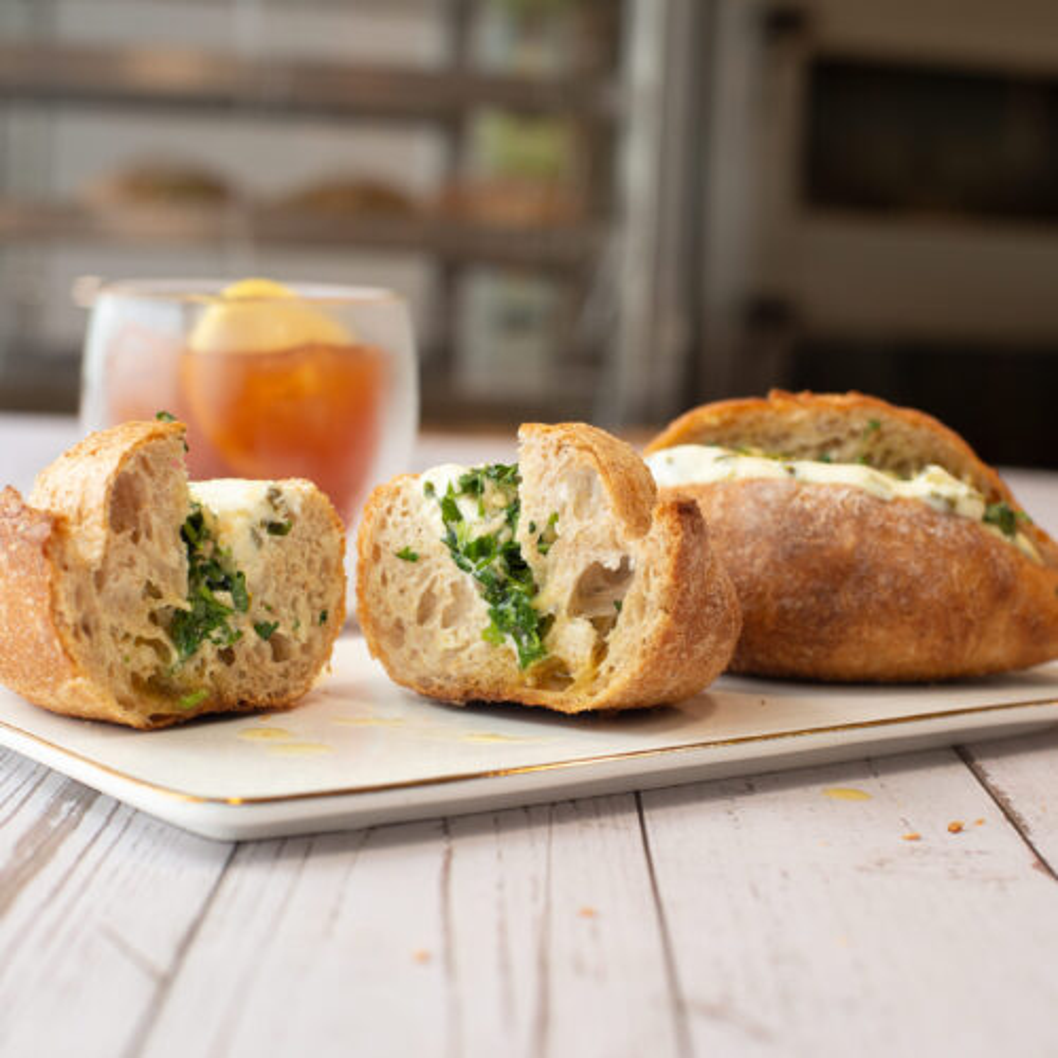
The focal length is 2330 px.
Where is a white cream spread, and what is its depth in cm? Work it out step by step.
Location: (828, 475)
Endpoints: (646, 458), (1031, 542)
Span in pixels = √((1031 - 646)² + (542 - 458)²) = 394 px
Real span ≈ 9.7 cm
Depth = focal length · real span / span in pixels = 2330 · 9.7 / 394 = 57.4 cm
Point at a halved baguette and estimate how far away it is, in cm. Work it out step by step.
Location: (574, 580)
Endpoints: (358, 563), (735, 602)
Span in pixels = √((735 - 358)² + (602 - 563)²) = 379 px
Real span ≈ 8.5 cm
Depth = focal length · real span / span in pixels = 2330 · 8.5 / 379 = 52.3 cm
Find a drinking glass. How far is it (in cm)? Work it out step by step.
Location: (263, 377)
Endpoints: (89, 339), (415, 411)
Span in pixels = √((415 - 89)² + (411 - 339)²) = 334 px
Real span ≈ 9.1 cm
Depth = focal length · real span / span in pixels = 2330 · 9.1 / 334 = 63.5 cm
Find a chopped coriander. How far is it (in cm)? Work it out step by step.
Location: (496, 559)
Endpoints: (470, 470), (525, 667)
Span in pixels = √((525 - 470)² + (667 - 470)²) = 205 px
Real span ≈ 4.6 cm
Depth = focal length · real span / span in pixels = 2330 · 4.6 / 205 = 52.3 cm
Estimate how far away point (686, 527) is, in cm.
50.9
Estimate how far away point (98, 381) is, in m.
0.645
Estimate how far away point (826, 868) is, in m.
0.450
